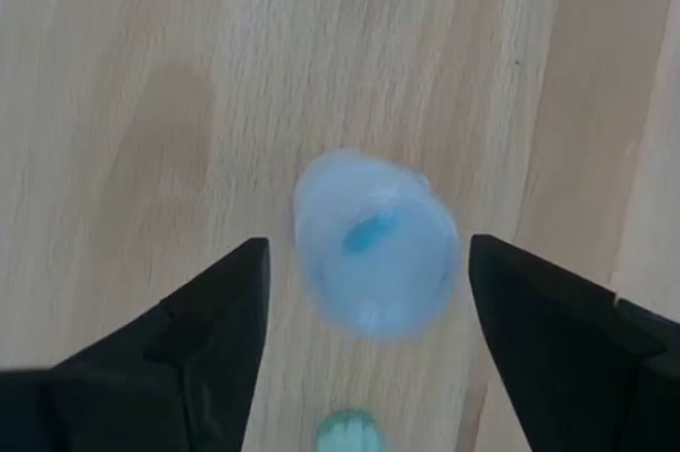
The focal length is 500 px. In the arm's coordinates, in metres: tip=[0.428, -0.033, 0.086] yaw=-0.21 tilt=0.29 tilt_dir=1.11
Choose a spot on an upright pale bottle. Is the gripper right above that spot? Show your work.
Upright pale bottle: pixel (374, 260)
Going straight down, the gripper lands at: (375, 261)
Error right in the picture: about -0.003 m
Error up in the picture: about 0.003 m
Picture right, in the arm's axes = (cos(yaw), sin(yaw)) = (cos(-0.21), sin(-0.21)) = (0.978, -0.208)
Picture up, in the arm's axes = (-sin(yaw), cos(yaw)) = (0.208, 0.978)
Move = error right * picture right + error up * picture up = -0.003 * (0.978, -0.208) + 0.003 * (0.208, 0.978) = (-0.002, 0.004) m
Goal = tip + move = (0.428, -0.033) + (-0.002, 0.004) = (0.426, -0.029) m
Distance to move = sqrt((-0.002)^2 + 0.004^2) = 0.004 m
Lined up (within 0.02 m)? 0.004 < 0.02, so yes
